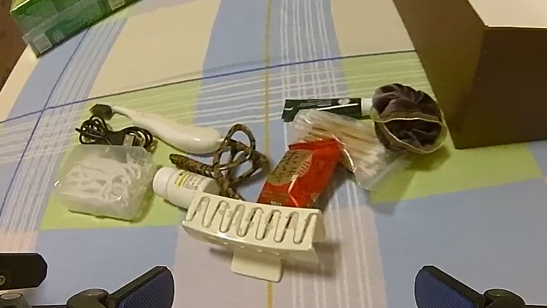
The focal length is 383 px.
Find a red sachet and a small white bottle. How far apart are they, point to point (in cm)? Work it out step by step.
Red sachet: at (302, 177), depth ≈ 25.4 cm
Small white bottle: at (178, 183), depth ≈ 27.1 cm
Difference in the image plane ≈ 8.9 cm
Depth difference = 27.1 - 25.4 = 1.7 cm
Total distance = √(difference in the image plane² + depth difference²) = √(8.9² + 1.7²) = 9.1 cm
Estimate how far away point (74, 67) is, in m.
0.437
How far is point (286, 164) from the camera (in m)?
0.263
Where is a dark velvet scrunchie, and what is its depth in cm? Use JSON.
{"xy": [407, 123], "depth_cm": 26.1}
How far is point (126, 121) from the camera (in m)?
0.362
